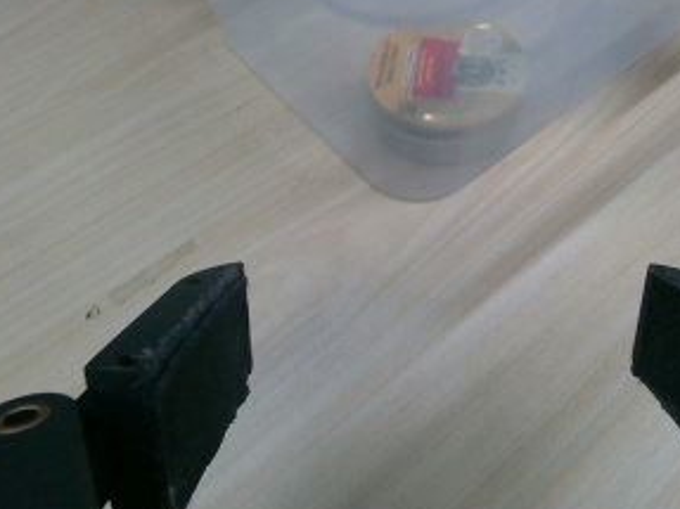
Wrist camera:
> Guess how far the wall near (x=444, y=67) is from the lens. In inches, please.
The wall near (x=444, y=67) has a depth from the camera of 8.7 in.
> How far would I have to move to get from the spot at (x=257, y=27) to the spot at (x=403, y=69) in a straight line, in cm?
The spot at (x=257, y=27) and the spot at (x=403, y=69) are 11.2 cm apart.
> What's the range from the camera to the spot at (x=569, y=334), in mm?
The distance between the lens and the spot at (x=569, y=334) is 180 mm.
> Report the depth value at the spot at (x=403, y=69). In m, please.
The spot at (x=403, y=69) sits 0.223 m from the camera.
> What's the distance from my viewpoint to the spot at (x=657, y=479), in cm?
The camera is separated from the spot at (x=657, y=479) by 15.3 cm.
